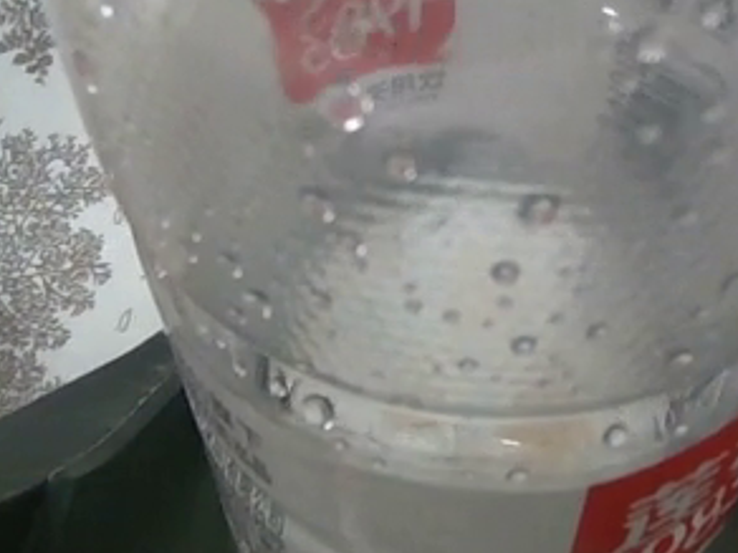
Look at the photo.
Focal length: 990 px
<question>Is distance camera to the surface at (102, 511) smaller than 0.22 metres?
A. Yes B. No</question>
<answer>A. Yes</answer>
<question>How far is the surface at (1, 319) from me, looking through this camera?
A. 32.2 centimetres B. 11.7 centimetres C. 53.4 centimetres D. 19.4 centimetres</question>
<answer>A. 32.2 centimetres</answer>
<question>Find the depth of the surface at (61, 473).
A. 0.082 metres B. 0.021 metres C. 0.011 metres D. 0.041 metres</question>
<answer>A. 0.082 metres</answer>
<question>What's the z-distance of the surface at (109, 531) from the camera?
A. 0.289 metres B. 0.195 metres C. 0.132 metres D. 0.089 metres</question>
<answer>D. 0.089 metres</answer>
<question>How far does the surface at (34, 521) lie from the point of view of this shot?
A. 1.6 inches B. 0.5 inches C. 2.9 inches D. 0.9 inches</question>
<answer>C. 2.9 inches</answer>
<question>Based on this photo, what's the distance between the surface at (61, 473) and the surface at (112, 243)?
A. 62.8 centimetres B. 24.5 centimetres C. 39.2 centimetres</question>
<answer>B. 24.5 centimetres</answer>
